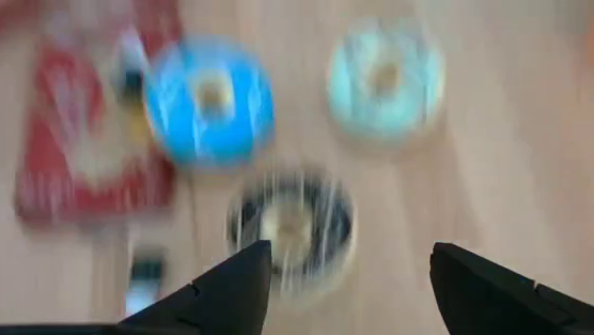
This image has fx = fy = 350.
Q1. From the viewpoint of someone standing in front of the camera but facing away from the lens, on which side, left or right, does the chocolate donut located at (291, 228) sit relative to the pale green donut located at (384, 81)?
A1. left

Q2. If crop_x is updated from the blue donut located at (209, 102)'s center x to the pale green donut located at (384, 81)'s center x, does the crop move toward the left or right?
A2. right

Q3. Which direction, right or left, do you sweep the blue donut located at (209, 102) to get it farther from the gripper, as the camera sees it?
A3. left

